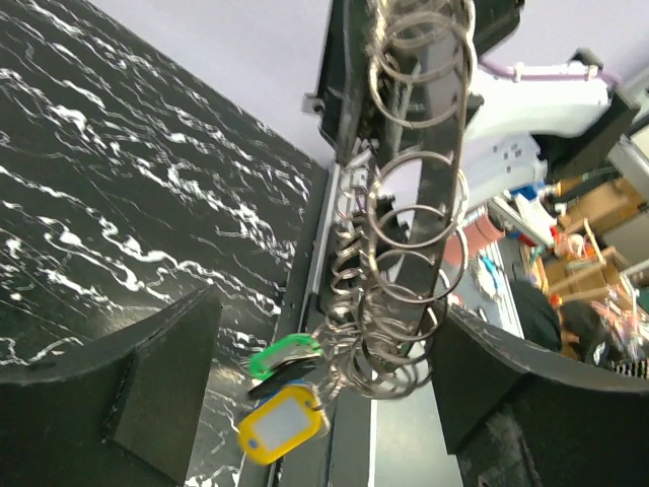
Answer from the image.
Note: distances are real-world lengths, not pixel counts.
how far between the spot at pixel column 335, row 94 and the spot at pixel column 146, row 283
Close to 12.8 inches.
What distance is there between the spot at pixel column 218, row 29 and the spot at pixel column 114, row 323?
Straight line: 21.8 inches.
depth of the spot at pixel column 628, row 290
The camera is 130.7 inches from the spot at pixel column 628, row 290.
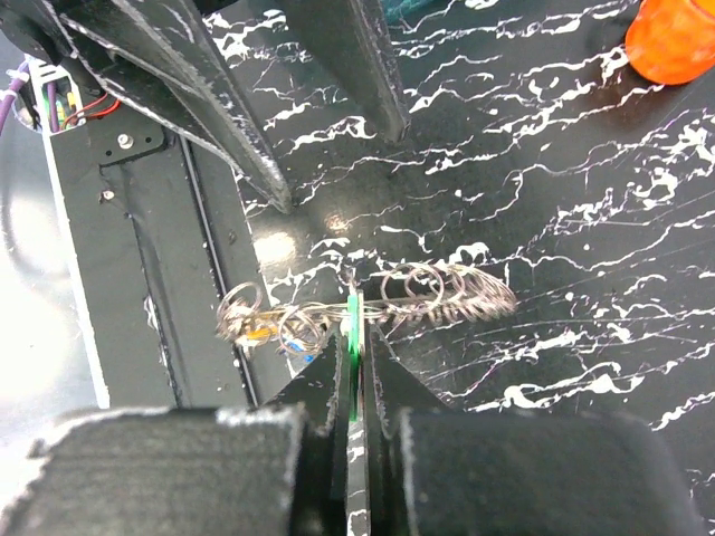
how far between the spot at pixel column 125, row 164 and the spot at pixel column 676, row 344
Close to 21.0 inches.
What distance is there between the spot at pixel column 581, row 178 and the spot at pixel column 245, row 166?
Straight line: 14.5 inches.
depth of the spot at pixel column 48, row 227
The camera is 16.3 inches from the spot at pixel column 48, row 227.
